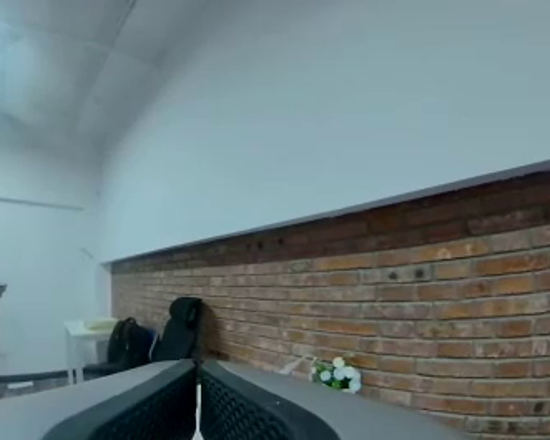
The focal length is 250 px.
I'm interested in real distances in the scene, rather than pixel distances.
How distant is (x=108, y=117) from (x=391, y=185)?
9.943 ft

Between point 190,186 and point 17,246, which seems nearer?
point 190,186

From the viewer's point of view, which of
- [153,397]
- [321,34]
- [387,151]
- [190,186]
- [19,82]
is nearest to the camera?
[153,397]

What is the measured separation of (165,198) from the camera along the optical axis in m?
1.565

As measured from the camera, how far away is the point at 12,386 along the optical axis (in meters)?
1.411

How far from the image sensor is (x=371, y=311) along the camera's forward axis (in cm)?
85.4

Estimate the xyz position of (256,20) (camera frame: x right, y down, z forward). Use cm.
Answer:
(-4.2, -107.2, 118.1)

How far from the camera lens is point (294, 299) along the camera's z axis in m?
1.046

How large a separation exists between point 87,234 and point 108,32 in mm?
2278

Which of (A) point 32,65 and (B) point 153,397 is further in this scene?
(A) point 32,65

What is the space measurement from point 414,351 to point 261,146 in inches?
37.23

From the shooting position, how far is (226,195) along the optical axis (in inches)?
46.23

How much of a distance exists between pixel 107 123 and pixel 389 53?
3.046 m

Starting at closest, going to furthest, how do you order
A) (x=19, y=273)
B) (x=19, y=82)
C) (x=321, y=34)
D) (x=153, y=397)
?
(x=153, y=397)
(x=321, y=34)
(x=19, y=82)
(x=19, y=273)

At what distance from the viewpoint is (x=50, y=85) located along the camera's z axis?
1763mm

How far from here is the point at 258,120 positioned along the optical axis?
1101mm

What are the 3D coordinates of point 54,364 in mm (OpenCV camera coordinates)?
(-2442, 1691, 1884)

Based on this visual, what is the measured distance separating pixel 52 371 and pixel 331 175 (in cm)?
341.0

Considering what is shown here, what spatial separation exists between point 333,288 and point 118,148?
8.765 ft

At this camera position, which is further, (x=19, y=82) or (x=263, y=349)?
(x=19, y=82)

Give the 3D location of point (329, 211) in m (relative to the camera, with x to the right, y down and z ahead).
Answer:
(0.182, -0.028, 0.853)

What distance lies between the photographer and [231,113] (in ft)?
4.000

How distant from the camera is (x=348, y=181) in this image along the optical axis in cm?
82.3
